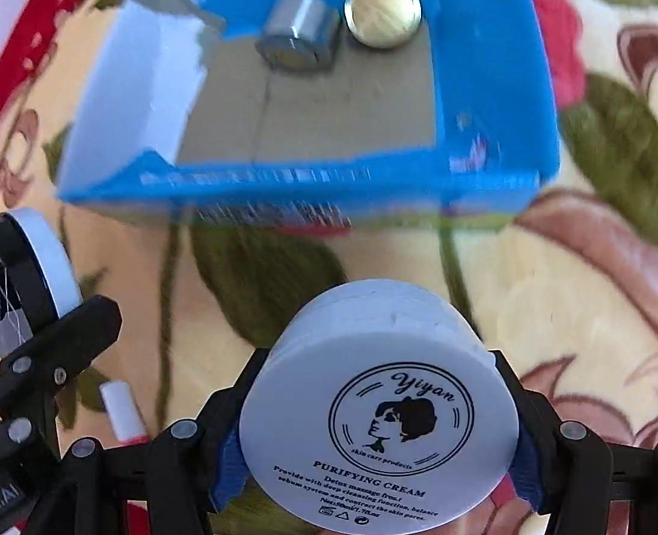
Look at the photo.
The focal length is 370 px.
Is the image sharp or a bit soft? A bit soft
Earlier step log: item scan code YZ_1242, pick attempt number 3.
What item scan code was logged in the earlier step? The item scan code logged was YZ_1242.
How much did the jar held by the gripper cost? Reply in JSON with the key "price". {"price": "can't tell from the photo"}
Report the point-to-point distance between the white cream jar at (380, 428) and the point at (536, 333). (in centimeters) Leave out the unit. 21.0
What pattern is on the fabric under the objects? Flowers and leaves
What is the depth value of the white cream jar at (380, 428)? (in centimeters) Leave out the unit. 8.2
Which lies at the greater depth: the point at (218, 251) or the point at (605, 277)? point at (218, 251)
